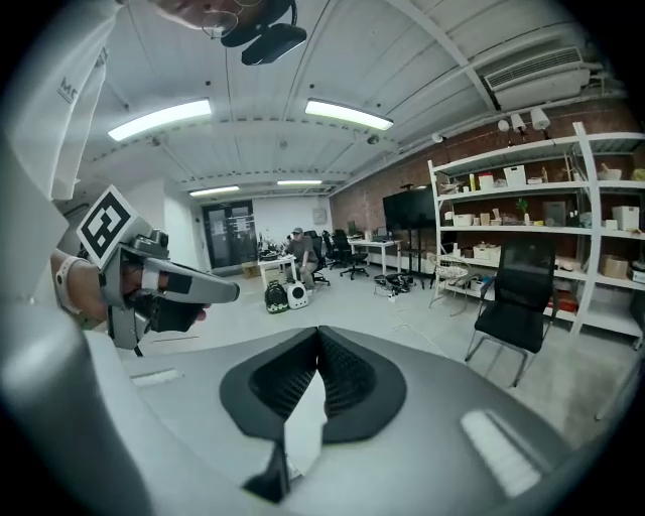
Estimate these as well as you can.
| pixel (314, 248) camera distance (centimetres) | 285 |
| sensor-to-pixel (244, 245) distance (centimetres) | 452 |
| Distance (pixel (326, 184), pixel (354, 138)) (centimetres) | 223 |
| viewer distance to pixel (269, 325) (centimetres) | 171 |
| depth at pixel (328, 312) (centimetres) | 187 |
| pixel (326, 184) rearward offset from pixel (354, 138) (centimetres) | 219 |
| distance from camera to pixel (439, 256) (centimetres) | 171 |
